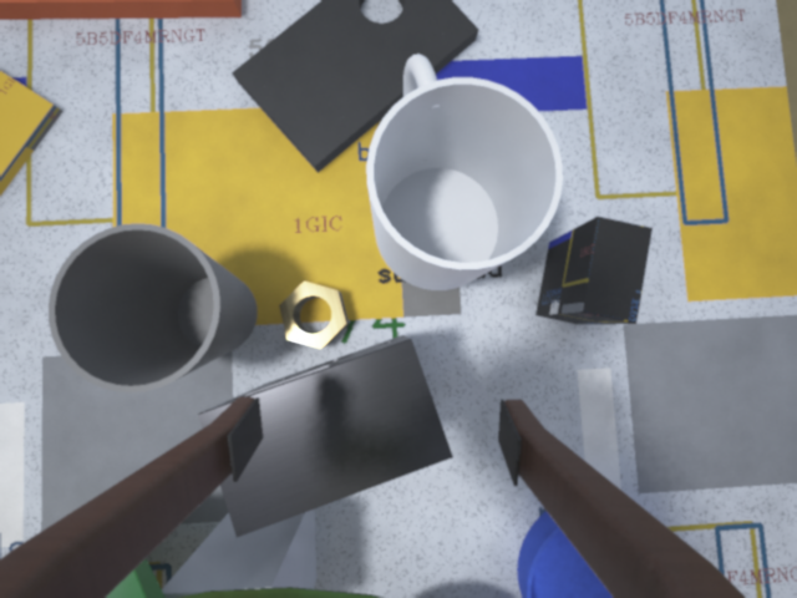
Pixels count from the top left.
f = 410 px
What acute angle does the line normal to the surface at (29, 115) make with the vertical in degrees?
0
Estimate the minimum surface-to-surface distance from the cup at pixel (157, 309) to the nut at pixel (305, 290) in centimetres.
1.8
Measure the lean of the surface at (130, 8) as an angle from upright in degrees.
1
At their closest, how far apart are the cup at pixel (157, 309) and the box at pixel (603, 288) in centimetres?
18.2
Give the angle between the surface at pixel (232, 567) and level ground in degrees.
90
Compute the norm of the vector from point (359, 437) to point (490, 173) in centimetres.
18.0
